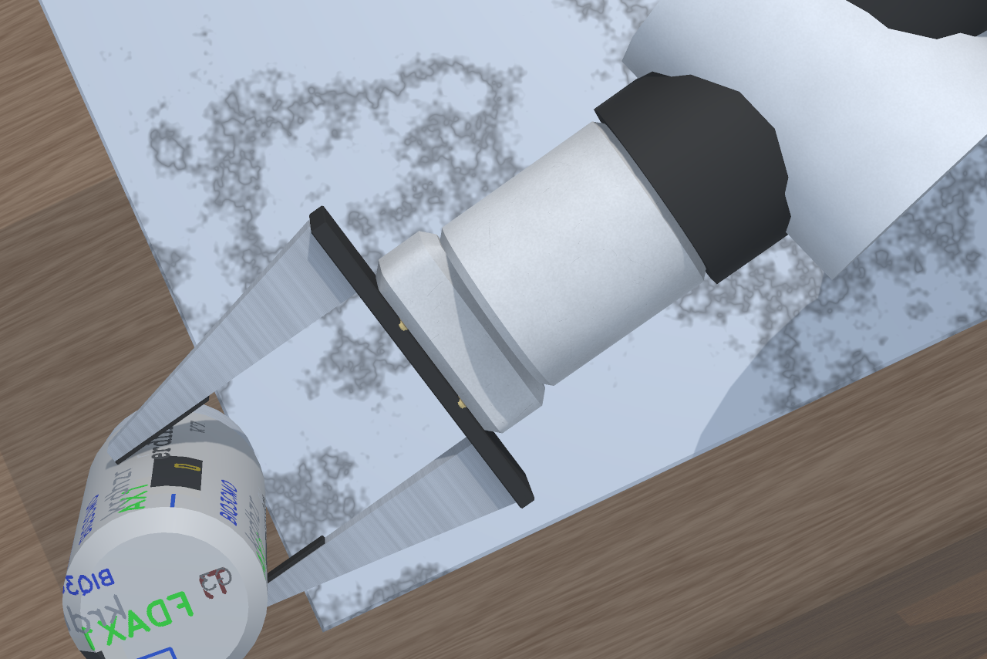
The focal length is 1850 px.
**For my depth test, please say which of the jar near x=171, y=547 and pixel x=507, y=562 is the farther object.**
pixel x=507, y=562

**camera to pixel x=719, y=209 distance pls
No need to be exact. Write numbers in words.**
fifty-nine centimetres

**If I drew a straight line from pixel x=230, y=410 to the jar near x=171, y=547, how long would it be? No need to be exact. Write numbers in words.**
forty-three centimetres

